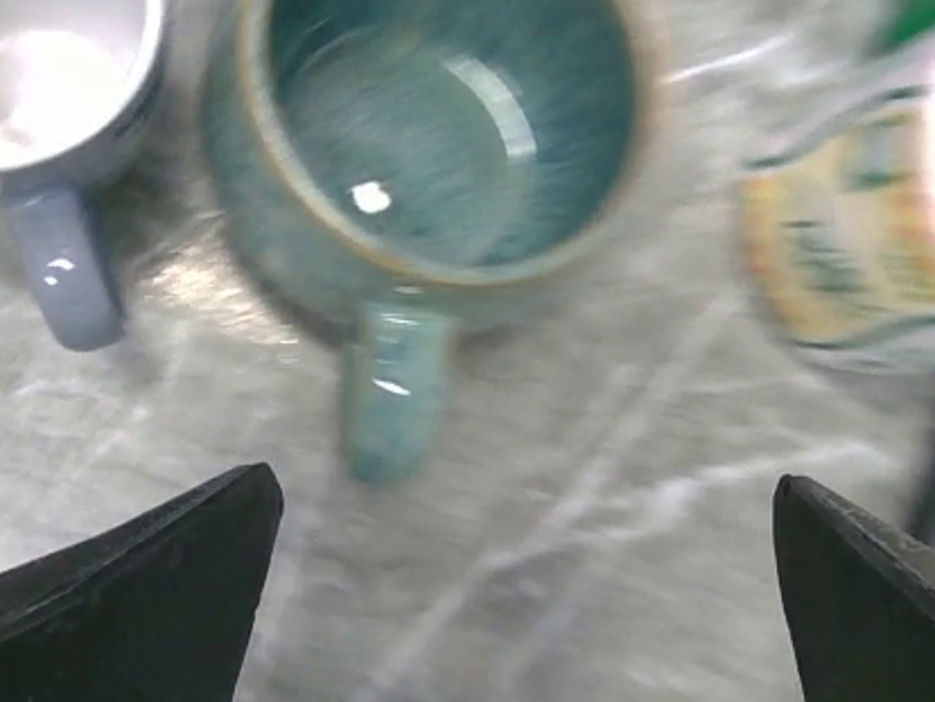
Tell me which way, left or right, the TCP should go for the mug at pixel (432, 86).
Left
